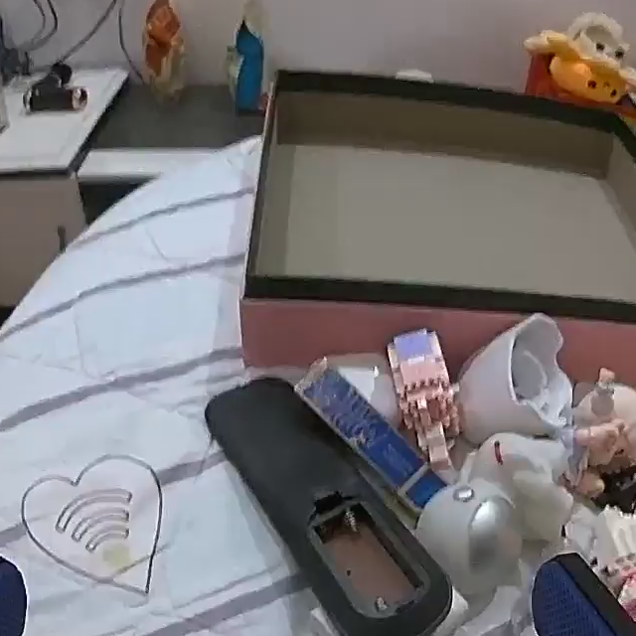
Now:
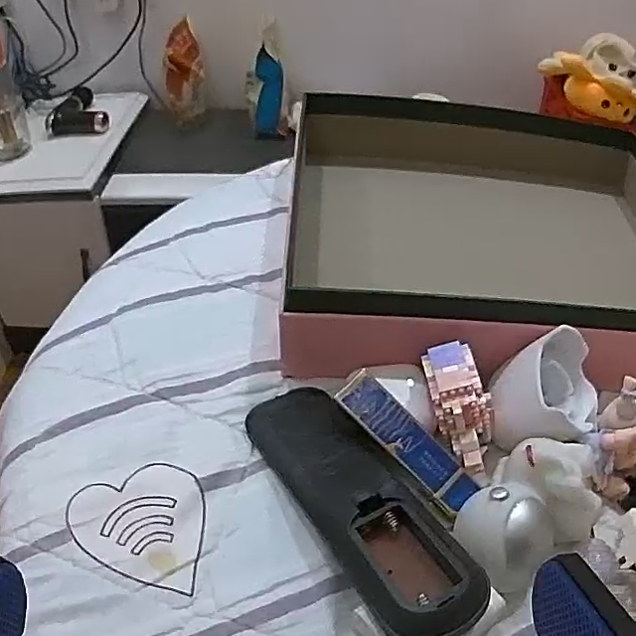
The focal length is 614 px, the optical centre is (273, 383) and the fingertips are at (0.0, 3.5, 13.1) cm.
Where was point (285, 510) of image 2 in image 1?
[243, 506]
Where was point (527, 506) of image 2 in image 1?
[493, 506]
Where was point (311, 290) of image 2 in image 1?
[274, 277]
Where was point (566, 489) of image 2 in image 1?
[536, 488]
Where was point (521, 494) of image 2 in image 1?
[487, 493]
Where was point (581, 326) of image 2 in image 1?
[557, 315]
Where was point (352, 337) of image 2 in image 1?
[316, 325]
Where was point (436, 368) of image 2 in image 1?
[402, 358]
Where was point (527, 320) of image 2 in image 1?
[499, 309]
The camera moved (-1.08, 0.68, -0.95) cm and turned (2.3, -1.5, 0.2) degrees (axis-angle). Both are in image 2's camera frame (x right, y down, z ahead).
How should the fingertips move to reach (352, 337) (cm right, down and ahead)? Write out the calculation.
Match in image 1: (316, 325)
Lens distortion: small
Without the rotation = (316, 325) rotated by (-2.3, 1.5, -0.2) degrees = (332, 350)
Disparity in x = 332 - 352 = -20 px
Pixels from centre = 332 - 273 = 59 px
Depth = (focal length * move right - pixels from centre * move ahead) / disparity = (614 * (-1.08) - 59 * (-0.95)) / (-20) = (-663.12 - (-56.05)) / (-20) = -607.07 / (-20) = 30.4 cm
Right of the camera = (x - centre x) * depth / focal length = (352 - 273) * 30.4 / 614 = 3.9 cm
Down from the camera = (y - centre y) * depth / focal length = (337 - 383) * 30.4 / 614 = -2.3 cm
Offset = (right, down, depth) - fingertips = (3.9, -2.3, 30.4) - (0.0, 3.5, 13.1) = (3.9, -5.8, 17.3) cm
Between the fingers? no
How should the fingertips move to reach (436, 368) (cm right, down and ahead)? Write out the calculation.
Match in image 1: (402, 358)
Lens distortion: too large to triangulate
Depth by eye: about 27.4 cm
Right of the camera: about 7.5 cm
Down from the camera: about -0.7 cm
Offset = (right, down, depth) - fingertips = (7.5, -0.7, 27.4) - (0.0, 3.5, 13.1) = (7.5, -4.2, 14.3) cm
Between the fingers? no
